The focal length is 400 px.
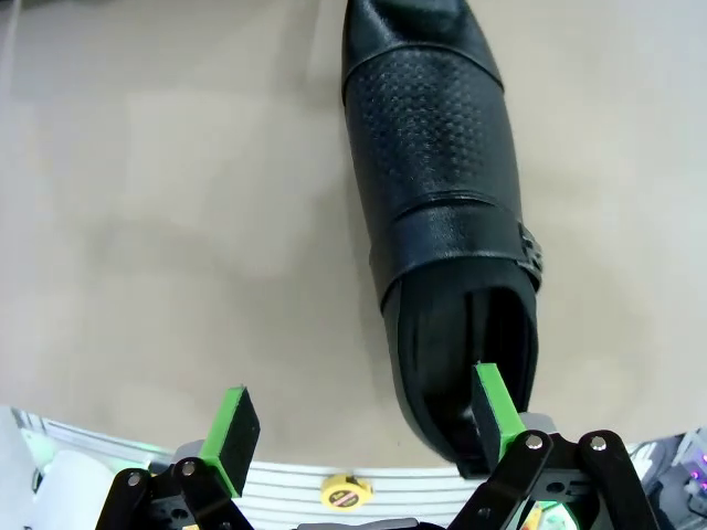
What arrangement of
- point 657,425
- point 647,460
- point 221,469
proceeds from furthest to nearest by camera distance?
point 647,460 > point 657,425 > point 221,469

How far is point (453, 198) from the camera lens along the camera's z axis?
0.497 ft

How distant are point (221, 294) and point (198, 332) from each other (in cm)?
3.4

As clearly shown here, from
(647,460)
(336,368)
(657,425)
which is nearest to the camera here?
(336,368)

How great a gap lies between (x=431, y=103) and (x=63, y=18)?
0.24m

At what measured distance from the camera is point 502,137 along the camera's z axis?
0.554 ft

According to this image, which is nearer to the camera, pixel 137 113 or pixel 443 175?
pixel 443 175

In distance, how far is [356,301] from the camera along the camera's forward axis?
247mm

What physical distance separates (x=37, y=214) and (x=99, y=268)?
6.5 cm

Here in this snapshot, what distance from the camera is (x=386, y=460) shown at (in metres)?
0.30

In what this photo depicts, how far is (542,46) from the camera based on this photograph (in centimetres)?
19.9

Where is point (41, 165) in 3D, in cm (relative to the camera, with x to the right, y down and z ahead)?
(-21.0, -7.1, 20.2)

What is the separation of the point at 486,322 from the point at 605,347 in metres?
0.19

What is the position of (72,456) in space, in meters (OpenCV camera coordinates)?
(-0.407, 0.264, 0.428)

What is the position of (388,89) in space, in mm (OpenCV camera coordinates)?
(14, -80, 164)

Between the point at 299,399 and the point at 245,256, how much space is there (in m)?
0.11

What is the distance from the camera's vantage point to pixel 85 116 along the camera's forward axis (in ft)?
0.64

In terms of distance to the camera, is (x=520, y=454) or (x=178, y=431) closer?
(x=520, y=454)

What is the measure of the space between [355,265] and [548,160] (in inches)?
5.43

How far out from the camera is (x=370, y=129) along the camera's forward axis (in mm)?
170

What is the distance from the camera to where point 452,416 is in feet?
0.57

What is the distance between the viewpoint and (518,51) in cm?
20.0
